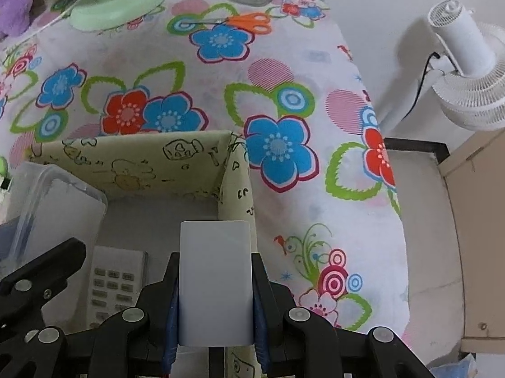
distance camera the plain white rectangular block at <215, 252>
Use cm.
~10 centimetres
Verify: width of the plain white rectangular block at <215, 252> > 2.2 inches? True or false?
false
